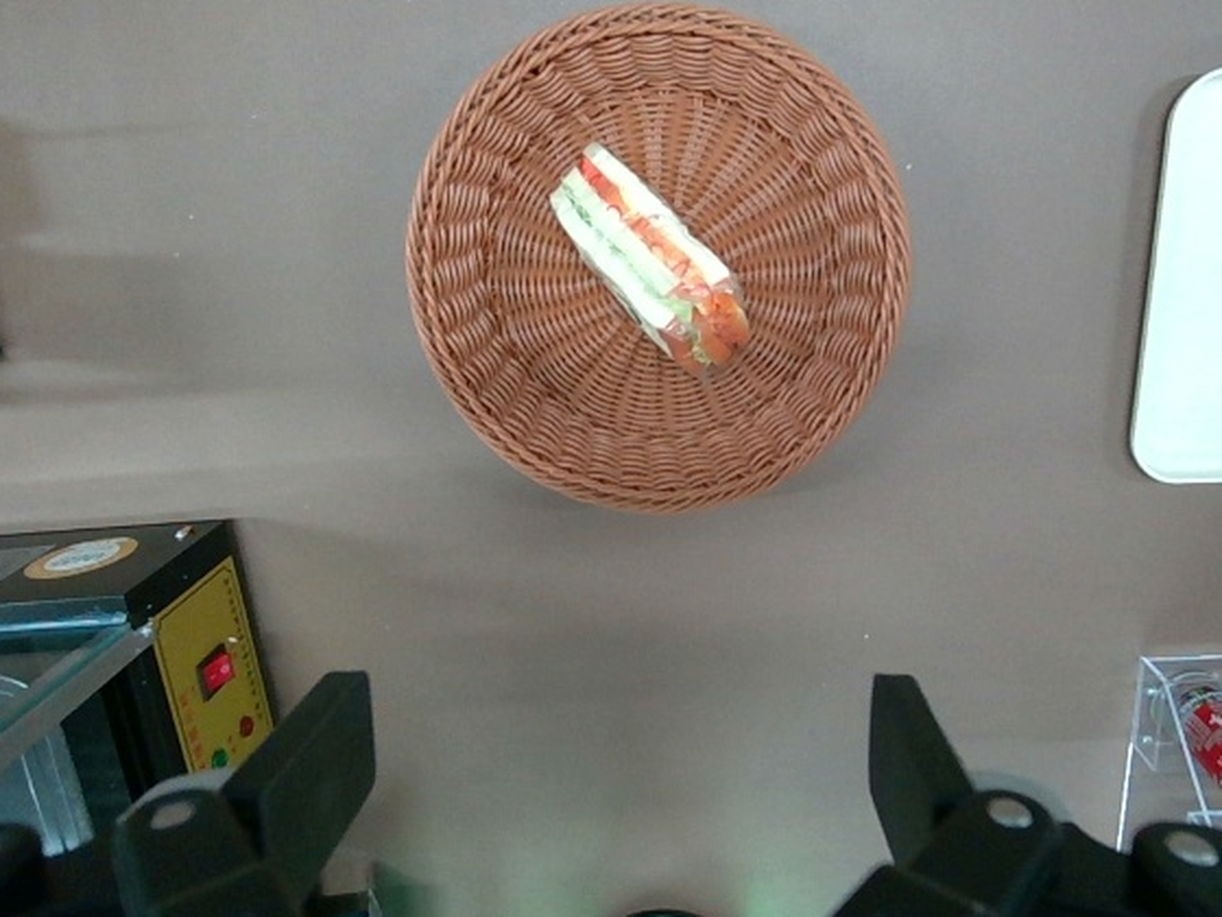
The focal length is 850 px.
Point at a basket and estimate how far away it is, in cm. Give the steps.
Location: (751, 140)
Endpoints: (578, 18), (738, 497)
Span in pixels = √((738 − 578)² + (497 − 18)²) = 505 px
True span ≈ 29.0 cm
Depth = focal length × true span / span in pixels = 850 × 29.0 / 505 = 48.8 cm
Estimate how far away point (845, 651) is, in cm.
61.7
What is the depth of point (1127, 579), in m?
0.602
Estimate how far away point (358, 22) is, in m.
0.507
